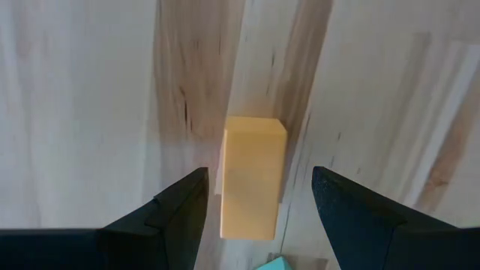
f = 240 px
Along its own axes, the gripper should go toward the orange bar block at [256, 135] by 0.4 cm left and 1.8 cm up.
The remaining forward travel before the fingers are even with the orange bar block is 0.9 cm.
